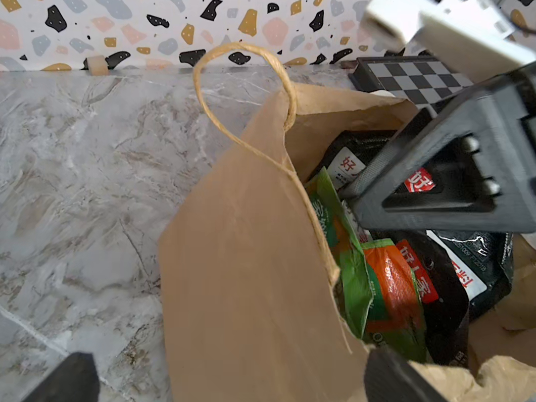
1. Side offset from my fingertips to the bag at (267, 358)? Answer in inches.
Right by 0.8 inches.
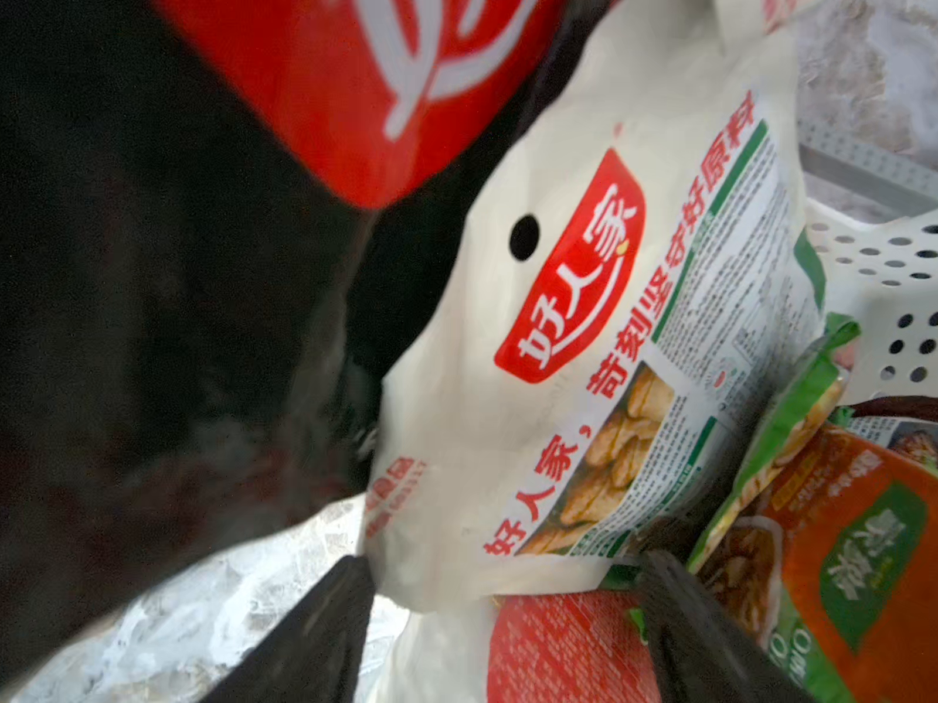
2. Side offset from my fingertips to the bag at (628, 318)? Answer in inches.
Right by 1.2 inches.
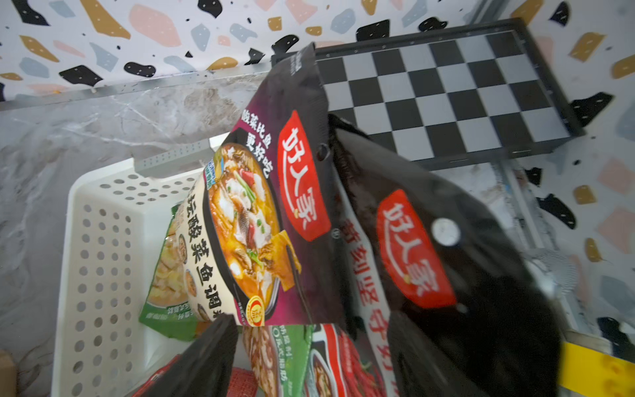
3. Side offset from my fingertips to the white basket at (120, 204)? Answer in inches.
Left by 9.0 inches.
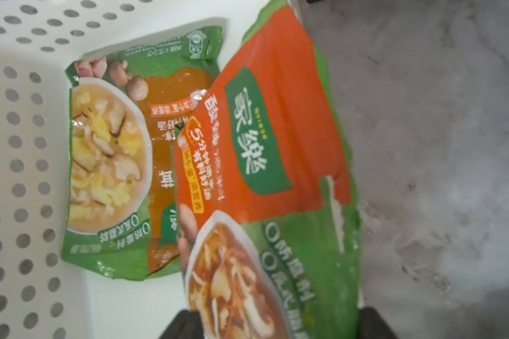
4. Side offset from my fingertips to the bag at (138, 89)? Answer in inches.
Left by 3.6 inches.
